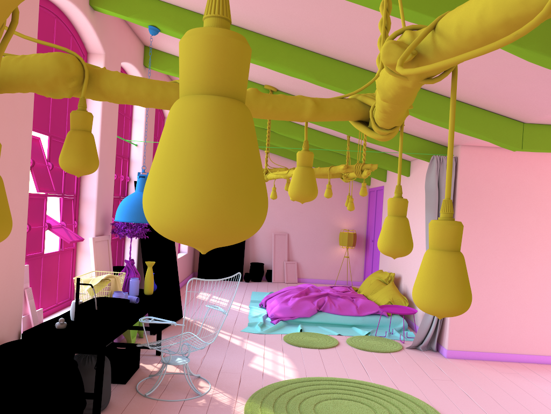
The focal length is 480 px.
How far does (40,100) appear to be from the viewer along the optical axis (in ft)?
14.4

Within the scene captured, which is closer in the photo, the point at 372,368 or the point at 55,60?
the point at 55,60

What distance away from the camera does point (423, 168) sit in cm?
808

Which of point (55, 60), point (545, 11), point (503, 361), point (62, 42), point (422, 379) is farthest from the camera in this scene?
point (503, 361)

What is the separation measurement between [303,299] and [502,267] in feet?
10.4

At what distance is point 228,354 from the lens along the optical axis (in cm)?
616

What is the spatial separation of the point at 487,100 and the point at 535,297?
3.37 m

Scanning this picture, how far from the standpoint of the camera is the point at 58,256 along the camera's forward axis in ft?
16.3

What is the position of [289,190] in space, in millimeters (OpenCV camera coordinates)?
(46, -76, 1607)

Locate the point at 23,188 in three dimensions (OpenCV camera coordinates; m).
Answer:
(-1.98, -0.19, 3.76)

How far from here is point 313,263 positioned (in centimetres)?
1258

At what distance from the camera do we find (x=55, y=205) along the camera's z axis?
545 centimetres

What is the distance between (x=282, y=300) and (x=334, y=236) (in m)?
4.43

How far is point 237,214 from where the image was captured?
1.16 feet

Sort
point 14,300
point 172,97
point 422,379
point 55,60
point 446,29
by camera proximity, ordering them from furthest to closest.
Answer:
point 422,379, point 14,300, point 172,97, point 55,60, point 446,29

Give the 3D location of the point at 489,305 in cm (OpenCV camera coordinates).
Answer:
(294, 128, 657)

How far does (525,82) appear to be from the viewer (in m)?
3.91

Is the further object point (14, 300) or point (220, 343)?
point (220, 343)

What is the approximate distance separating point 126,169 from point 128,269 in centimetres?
194

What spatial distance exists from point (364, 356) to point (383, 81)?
19.6 feet

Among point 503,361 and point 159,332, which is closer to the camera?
point 159,332

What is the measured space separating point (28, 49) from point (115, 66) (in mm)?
2032

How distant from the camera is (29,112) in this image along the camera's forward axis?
3.78m
